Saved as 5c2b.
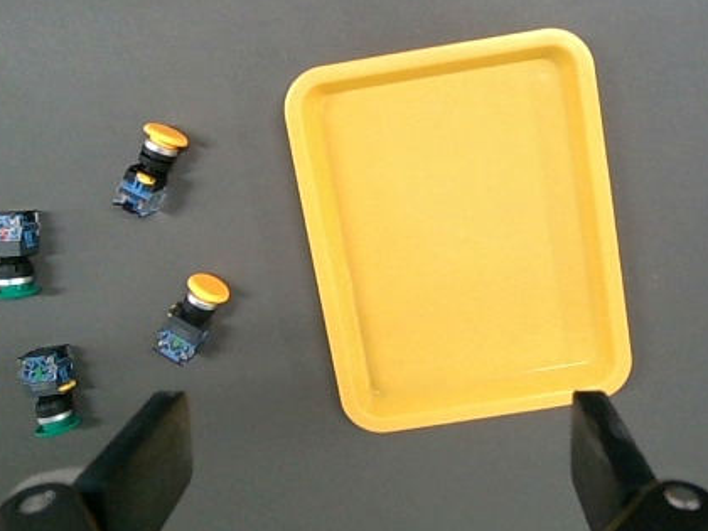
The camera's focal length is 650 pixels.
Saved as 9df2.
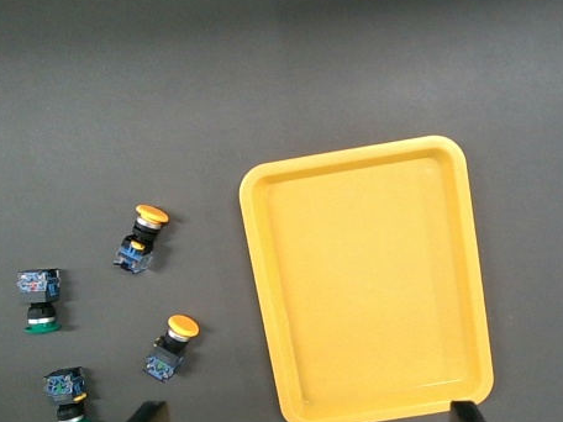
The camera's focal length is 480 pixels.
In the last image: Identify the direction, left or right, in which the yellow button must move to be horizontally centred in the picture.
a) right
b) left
a
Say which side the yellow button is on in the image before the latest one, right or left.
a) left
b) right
a
